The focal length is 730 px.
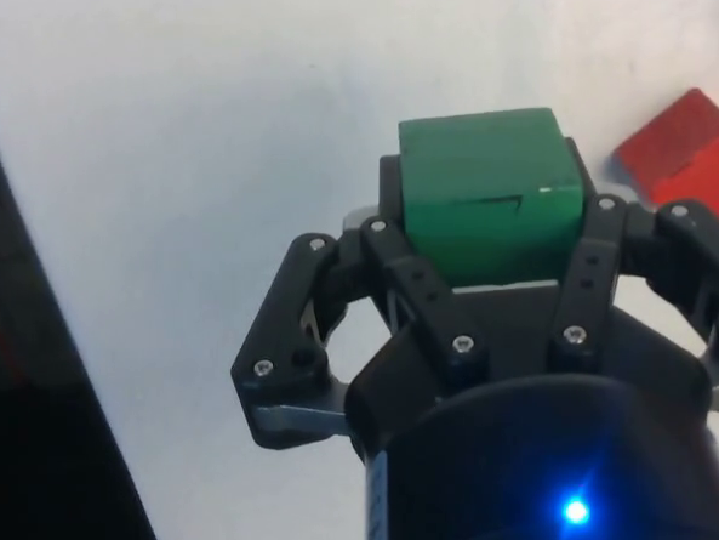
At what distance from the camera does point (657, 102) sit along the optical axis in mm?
376

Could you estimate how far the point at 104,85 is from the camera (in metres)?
0.368

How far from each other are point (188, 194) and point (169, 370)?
5.17 inches

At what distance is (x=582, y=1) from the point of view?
348mm

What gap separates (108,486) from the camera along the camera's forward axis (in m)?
1.432

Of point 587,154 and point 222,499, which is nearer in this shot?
point 587,154

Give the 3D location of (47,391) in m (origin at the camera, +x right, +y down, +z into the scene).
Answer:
(-0.637, 0.248, 1.516)

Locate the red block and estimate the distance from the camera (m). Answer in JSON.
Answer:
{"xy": [688, 149], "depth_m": 0.348}

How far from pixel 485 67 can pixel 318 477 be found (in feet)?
1.038

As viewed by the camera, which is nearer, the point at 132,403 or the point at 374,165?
the point at 374,165

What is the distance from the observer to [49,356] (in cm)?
147.2

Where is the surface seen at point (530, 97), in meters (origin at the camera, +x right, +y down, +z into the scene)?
(0.086, -0.086, 0.373)

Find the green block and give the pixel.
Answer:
(490, 189)

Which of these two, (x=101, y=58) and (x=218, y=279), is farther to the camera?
(x=218, y=279)

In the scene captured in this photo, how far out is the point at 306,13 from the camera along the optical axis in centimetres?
34.9

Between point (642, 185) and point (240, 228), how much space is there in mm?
212

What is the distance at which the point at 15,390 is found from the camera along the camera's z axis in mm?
1526

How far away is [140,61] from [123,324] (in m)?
0.167

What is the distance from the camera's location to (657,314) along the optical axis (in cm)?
45.4
